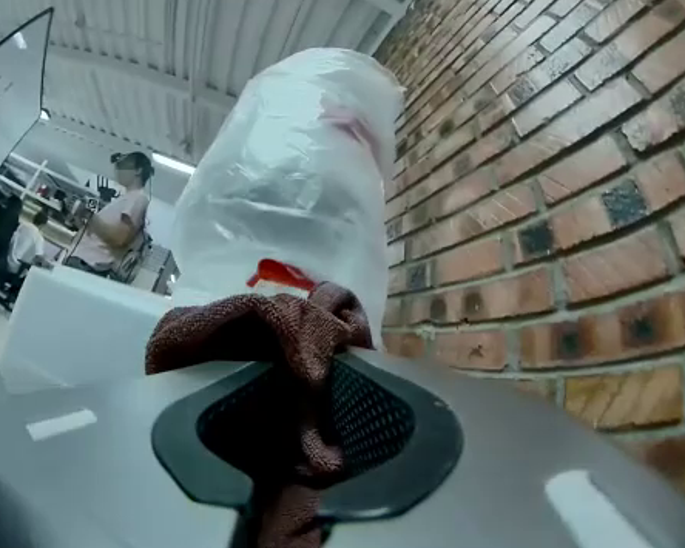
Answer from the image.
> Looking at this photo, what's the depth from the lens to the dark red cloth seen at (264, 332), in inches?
Roughly 3.6 in from the viewpoint.
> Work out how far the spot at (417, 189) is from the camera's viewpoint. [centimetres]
Roughly 47.4 cm.
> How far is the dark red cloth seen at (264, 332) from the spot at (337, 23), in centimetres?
Just about 214.4 cm.
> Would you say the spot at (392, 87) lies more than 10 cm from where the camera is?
yes
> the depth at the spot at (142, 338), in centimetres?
It's about 9.0 cm away.
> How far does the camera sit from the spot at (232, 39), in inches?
It's roughly 48.5 in from the lens.
